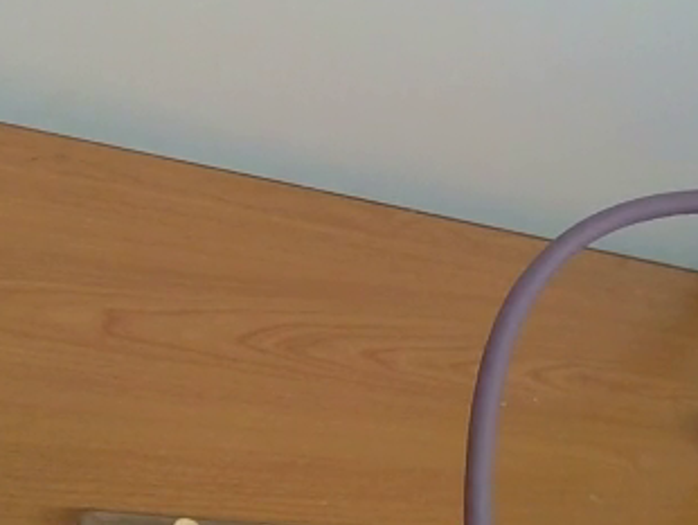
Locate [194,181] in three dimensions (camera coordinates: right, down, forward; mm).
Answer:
(-121, -64, 684)

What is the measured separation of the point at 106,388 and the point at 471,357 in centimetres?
29.5

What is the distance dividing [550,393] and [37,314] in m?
0.384

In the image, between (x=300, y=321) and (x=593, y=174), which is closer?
(x=300, y=321)

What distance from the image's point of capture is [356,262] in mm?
702

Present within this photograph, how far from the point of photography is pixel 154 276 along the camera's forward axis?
1.889 ft

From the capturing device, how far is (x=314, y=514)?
48.4 cm

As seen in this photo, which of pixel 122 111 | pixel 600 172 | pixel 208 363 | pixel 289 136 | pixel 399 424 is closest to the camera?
pixel 208 363

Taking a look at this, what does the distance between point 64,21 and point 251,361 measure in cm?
28.6

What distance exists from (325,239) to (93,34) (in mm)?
237

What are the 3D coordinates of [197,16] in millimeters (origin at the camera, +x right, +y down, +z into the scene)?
(-114, -184, 652)

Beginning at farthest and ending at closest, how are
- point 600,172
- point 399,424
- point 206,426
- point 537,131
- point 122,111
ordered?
point 600,172, point 537,131, point 122,111, point 399,424, point 206,426

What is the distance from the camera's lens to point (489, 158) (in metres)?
0.832

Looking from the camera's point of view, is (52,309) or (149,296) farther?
(149,296)

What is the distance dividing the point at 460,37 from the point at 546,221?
0.811 feet

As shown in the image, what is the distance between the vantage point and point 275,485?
19.16 inches

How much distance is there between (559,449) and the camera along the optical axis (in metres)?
0.634

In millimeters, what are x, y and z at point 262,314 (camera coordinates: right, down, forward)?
(-60, 35, 597)

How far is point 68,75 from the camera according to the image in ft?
2.127

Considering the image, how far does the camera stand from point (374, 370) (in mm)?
607

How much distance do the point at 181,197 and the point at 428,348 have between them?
215mm

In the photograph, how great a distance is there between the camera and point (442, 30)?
0.727 m

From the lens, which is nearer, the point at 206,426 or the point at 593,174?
the point at 206,426
